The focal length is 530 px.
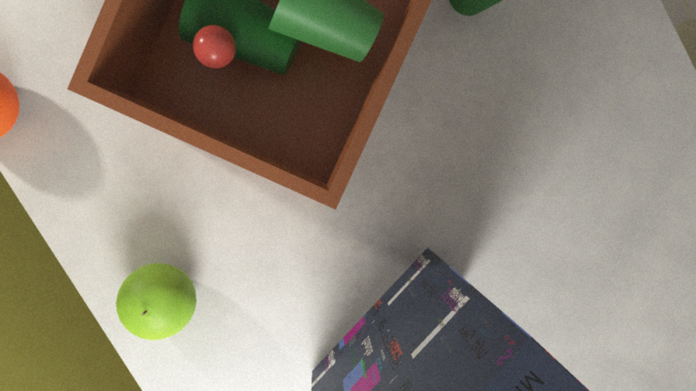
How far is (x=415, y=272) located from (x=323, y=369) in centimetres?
14.9

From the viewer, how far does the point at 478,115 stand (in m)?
0.612

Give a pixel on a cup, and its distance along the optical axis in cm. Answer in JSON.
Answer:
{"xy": [330, 25], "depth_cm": 48.4}

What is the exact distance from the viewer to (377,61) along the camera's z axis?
59.9cm

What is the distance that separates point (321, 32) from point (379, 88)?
7.4 cm

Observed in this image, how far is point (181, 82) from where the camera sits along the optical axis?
58.9cm

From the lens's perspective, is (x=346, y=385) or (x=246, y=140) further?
(x=246, y=140)

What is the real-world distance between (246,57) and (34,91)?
0.245 meters

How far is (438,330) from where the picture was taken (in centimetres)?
42.8

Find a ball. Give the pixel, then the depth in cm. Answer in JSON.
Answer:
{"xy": [214, 46], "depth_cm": 49.3}

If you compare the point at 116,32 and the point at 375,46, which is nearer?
the point at 116,32

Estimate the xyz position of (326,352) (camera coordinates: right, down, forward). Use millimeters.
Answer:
(-25, 184, 624)

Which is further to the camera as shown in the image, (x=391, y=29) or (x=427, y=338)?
(x=391, y=29)

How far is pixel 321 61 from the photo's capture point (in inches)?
23.44

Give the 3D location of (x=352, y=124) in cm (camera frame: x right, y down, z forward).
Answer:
(0.5, -8.0, 60.3)

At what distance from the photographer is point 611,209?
0.629 m

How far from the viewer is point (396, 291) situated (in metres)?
0.591

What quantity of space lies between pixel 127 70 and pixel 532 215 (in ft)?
1.548

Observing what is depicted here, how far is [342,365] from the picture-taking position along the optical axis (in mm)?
554
